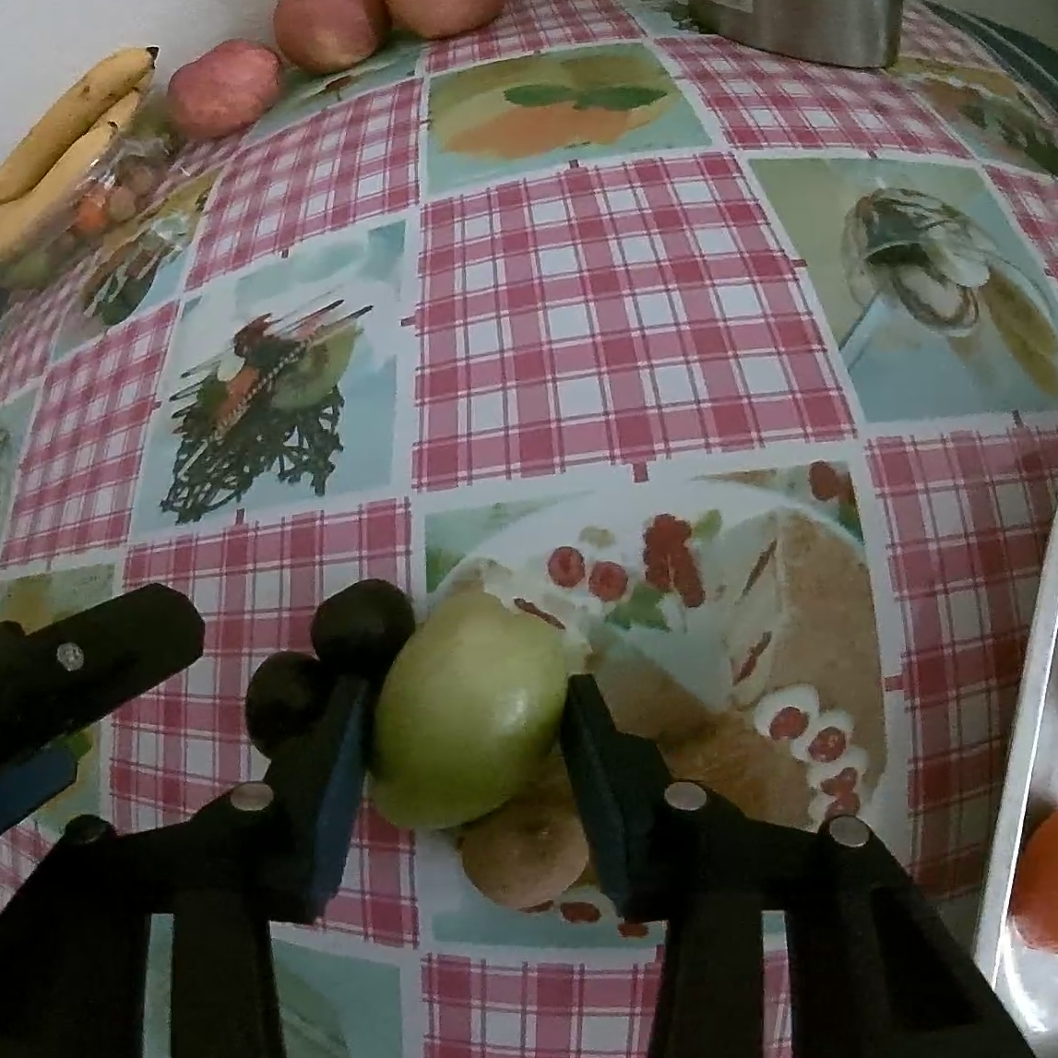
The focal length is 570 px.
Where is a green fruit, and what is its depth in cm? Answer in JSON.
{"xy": [470, 704], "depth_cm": 10.0}
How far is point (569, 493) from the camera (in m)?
0.140
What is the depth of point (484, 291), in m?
0.167
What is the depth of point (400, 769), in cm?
10.3
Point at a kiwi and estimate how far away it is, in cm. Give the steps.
Location: (362, 625)
Edge pixels: (332, 669), (391, 582)
Span in the image = sqrt((391 - 332)**2 + (669 - 582)**2) = 105 px
Actual span ~ 2.5 cm
Depth = focal length * actual span / span in the image = 570 * 2.5 / 105 = 13.6 cm
